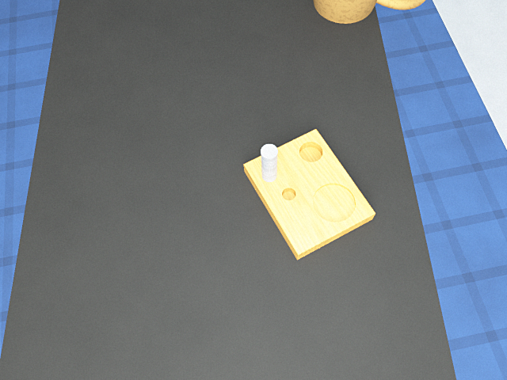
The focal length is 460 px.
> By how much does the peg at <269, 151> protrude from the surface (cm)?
around 4.2 cm
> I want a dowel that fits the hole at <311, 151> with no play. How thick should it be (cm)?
around 2.0 cm
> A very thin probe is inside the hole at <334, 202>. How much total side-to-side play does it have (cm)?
around 3.5 cm
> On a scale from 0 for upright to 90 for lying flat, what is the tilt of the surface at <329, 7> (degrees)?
around 9 degrees
